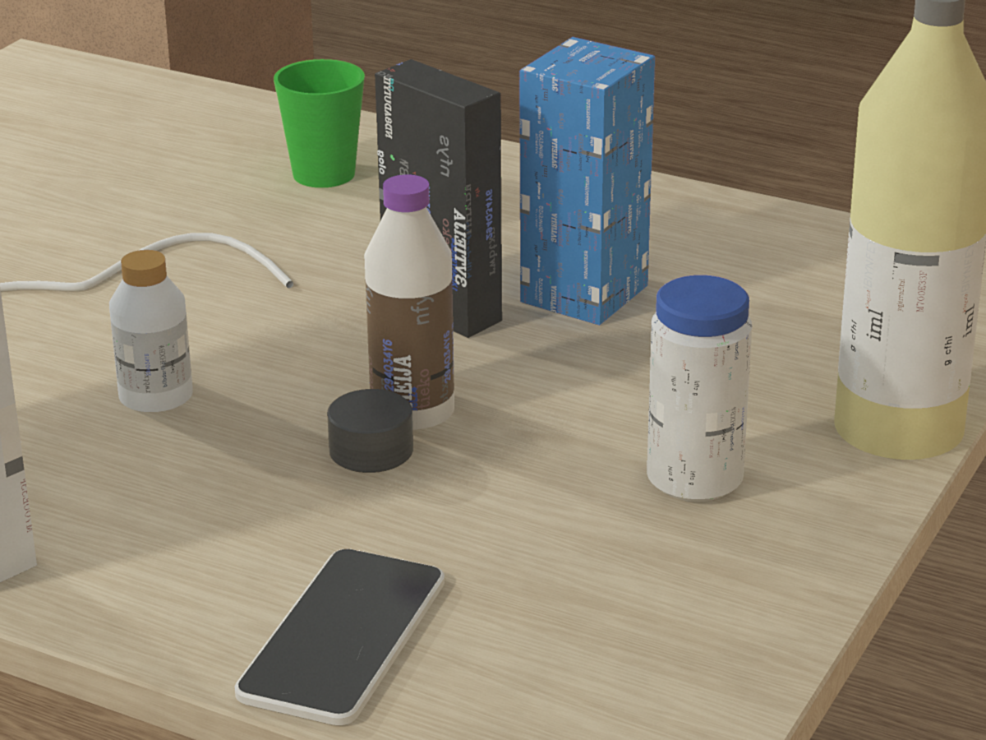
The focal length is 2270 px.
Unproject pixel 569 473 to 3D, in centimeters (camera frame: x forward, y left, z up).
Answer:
(150.0, -5.1, -6.8)

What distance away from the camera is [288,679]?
1299 millimetres

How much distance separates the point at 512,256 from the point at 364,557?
0.430 m

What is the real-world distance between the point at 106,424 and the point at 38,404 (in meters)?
0.058

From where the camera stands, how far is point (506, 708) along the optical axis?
1288mm

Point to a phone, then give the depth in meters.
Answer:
(340, 637), 1.333 meters

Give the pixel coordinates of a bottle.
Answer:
(915, 245)

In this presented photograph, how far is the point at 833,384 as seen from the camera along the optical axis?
1.597 m

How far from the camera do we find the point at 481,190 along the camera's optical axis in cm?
160.8

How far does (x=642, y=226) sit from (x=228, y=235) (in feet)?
1.123

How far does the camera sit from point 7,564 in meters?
1.395

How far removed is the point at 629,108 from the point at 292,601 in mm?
461

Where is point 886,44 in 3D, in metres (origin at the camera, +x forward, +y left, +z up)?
(4.082, -0.708, 0.585)

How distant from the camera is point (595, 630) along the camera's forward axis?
135.1 cm

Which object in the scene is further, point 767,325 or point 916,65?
point 767,325

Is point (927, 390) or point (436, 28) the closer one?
point (927, 390)

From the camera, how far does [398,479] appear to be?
1.495 m

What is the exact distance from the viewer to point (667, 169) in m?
3.635

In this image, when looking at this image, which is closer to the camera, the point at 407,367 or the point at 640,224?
the point at 407,367
